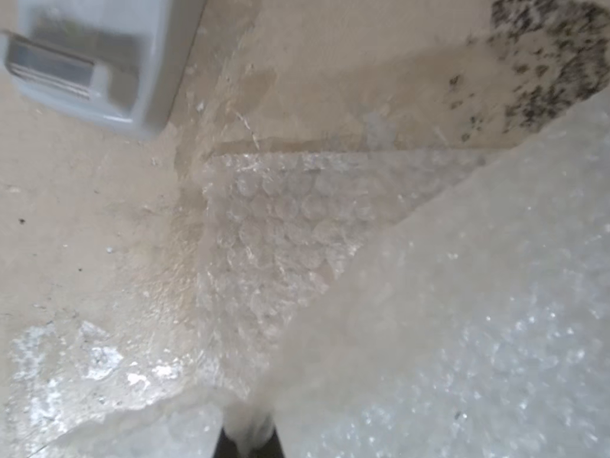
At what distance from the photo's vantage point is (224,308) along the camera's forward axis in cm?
16.3

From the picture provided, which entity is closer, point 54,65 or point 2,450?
point 54,65

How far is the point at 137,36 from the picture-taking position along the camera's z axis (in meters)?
0.118

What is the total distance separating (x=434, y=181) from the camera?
0.168 m

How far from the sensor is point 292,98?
0.513 ft

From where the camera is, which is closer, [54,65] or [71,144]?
[54,65]

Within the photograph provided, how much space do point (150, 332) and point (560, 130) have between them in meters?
0.180

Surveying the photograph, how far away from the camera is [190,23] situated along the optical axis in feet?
0.452

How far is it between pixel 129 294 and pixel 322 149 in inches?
3.80

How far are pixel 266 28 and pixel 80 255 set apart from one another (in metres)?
0.114

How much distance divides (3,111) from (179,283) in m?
0.097

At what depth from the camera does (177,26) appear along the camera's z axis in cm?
12.7

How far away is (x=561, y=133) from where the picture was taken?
0.563 feet

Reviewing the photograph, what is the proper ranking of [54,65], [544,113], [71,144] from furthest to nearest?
[544,113], [71,144], [54,65]

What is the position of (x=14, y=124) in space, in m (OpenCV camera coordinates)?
(-0.118, -0.039, 0.142)

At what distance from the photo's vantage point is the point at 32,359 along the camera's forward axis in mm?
156

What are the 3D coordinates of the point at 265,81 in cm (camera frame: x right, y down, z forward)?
(-1.7, -5.4, 15.4)

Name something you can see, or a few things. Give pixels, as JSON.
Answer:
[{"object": "clear bubble wrap sheet", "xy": [537, 348]}]
